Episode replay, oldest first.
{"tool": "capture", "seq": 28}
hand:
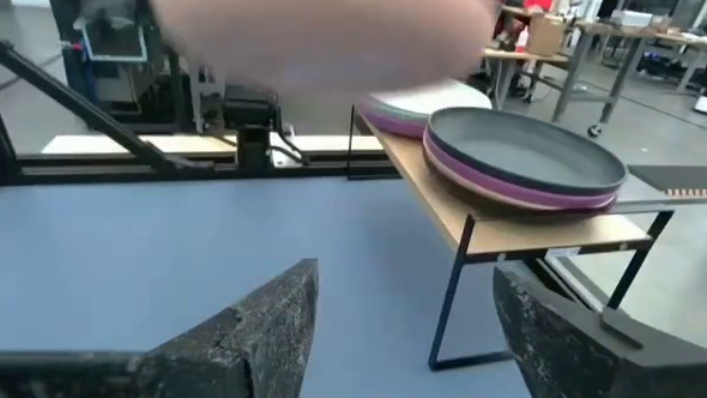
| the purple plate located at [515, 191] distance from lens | 310 mm |
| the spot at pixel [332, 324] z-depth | 413 mm |
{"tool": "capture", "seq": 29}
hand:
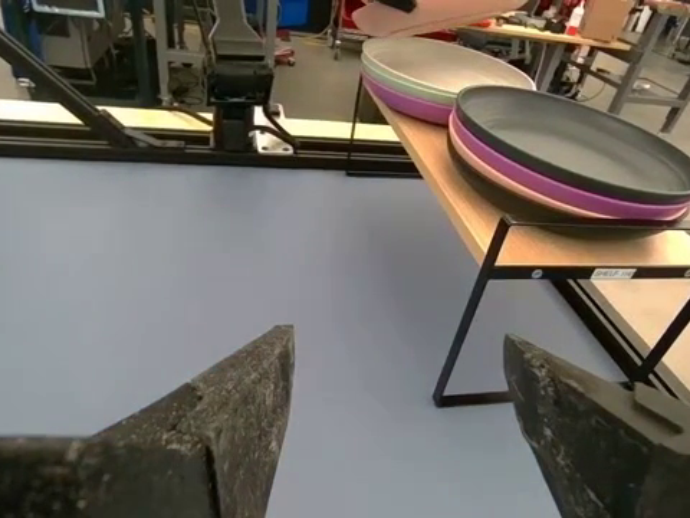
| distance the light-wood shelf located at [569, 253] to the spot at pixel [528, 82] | 267 mm |
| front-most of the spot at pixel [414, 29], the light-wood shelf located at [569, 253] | The light-wood shelf located at [569, 253] |
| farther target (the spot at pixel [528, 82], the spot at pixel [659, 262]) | The spot at pixel [528, 82] |
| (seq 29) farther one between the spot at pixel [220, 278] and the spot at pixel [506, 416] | The spot at pixel [220, 278] |
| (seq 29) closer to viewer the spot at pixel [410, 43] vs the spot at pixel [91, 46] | The spot at pixel [410, 43] |
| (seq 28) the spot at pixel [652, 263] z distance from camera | 2017 mm |
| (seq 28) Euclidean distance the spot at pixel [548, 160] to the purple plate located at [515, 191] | 134 mm |
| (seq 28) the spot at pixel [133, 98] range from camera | 2460 mm |
